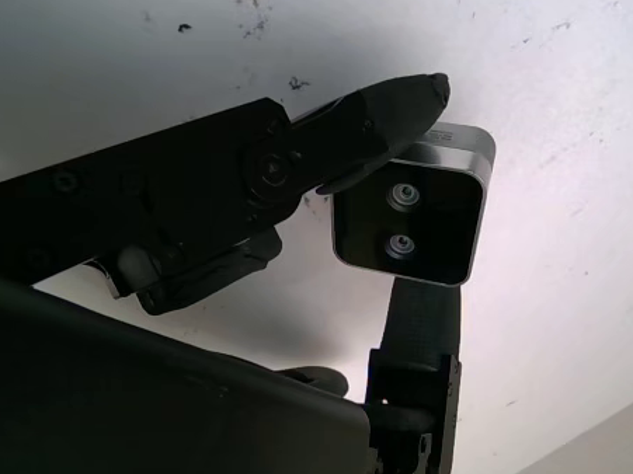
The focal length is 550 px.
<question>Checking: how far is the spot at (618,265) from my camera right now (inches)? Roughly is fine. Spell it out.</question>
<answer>thirteen inches</answer>
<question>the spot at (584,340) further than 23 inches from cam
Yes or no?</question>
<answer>no</answer>
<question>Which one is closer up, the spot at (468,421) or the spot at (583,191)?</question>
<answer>the spot at (583,191)</answer>
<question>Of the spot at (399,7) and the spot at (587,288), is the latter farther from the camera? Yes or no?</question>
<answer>yes</answer>
